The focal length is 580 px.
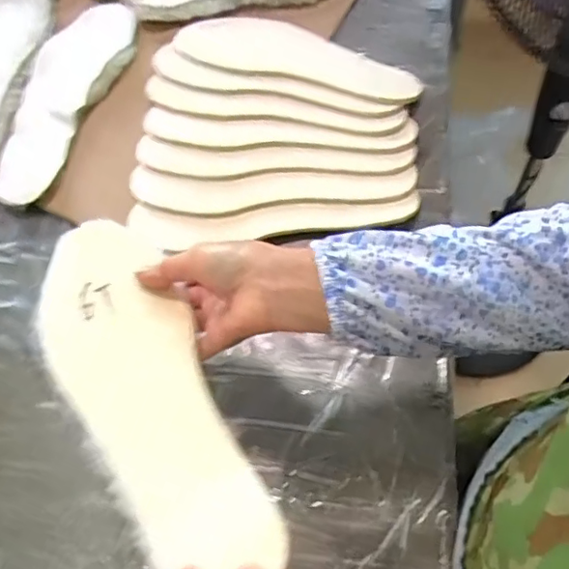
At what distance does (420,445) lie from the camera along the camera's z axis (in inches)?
17.87

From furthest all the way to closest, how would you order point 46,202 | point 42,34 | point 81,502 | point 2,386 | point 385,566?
point 42,34, point 46,202, point 2,386, point 81,502, point 385,566

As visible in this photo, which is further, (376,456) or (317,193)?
(317,193)

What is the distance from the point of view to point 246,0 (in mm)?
673

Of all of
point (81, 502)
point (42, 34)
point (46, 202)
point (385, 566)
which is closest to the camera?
point (385, 566)

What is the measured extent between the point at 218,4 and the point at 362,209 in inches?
12.17

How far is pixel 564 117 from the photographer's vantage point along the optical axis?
2.648 feet

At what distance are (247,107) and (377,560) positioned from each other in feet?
1.47

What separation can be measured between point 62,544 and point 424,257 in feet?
1.19

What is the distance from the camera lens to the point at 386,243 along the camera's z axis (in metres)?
0.36

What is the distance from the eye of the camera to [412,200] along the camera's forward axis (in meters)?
0.55

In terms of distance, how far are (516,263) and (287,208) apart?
268mm

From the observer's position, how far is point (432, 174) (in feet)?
1.91

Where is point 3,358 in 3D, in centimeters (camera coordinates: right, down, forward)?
(-26.2, 6.9, 53.4)

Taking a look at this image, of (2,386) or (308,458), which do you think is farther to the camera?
(2,386)

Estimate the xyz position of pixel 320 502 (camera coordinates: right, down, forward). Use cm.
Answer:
(2.8, 17.3, 44.8)

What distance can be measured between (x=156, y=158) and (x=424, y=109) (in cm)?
28.1

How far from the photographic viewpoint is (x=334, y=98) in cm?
61.1

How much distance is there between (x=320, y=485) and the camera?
455 millimetres

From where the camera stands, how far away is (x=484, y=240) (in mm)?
344

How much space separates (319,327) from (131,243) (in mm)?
164

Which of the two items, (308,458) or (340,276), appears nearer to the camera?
(340,276)

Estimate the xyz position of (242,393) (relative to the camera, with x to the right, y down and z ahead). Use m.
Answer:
(-0.036, 0.094, 0.494)
